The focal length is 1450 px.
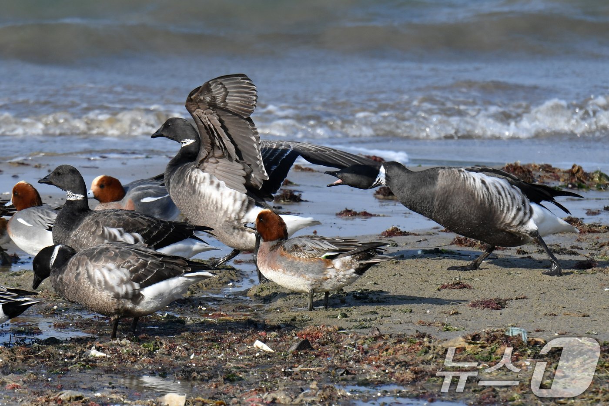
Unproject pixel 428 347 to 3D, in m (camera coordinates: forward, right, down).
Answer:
(10.05, 0.86, 1.00)

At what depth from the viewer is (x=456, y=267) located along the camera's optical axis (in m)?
15.4

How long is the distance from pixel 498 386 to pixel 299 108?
27567 millimetres

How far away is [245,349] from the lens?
1055 centimetres

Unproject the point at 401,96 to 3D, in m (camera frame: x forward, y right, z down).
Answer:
(37.87, 2.52, -2.77)

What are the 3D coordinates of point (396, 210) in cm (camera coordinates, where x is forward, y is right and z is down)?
(2122, 134, 11)

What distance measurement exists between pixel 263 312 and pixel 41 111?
21954 millimetres

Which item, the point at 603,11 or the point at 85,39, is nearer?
the point at 85,39

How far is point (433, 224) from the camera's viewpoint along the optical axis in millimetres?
19734

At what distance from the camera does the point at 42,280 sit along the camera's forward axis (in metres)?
12.7

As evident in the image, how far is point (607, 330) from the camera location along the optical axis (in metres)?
10.5

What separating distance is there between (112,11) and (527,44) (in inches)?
628

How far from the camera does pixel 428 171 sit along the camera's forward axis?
50.5 ft

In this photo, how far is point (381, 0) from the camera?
2361 inches

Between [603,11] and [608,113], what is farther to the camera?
[603,11]

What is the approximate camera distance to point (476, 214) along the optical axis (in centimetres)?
1509

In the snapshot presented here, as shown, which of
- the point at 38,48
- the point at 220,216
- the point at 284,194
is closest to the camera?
the point at 220,216

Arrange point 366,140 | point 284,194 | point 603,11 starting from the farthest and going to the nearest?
point 603,11, point 366,140, point 284,194

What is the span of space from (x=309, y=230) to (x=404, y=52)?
31017 millimetres

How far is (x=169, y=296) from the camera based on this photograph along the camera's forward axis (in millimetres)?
11641

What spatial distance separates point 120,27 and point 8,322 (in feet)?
132

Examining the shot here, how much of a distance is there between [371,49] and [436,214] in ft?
115
